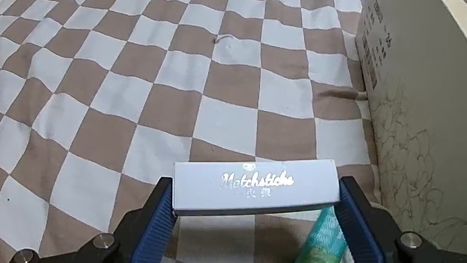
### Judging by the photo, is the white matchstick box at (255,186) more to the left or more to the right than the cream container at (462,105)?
left

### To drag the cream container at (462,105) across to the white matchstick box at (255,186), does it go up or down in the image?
down

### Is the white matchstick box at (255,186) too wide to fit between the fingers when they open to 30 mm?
no

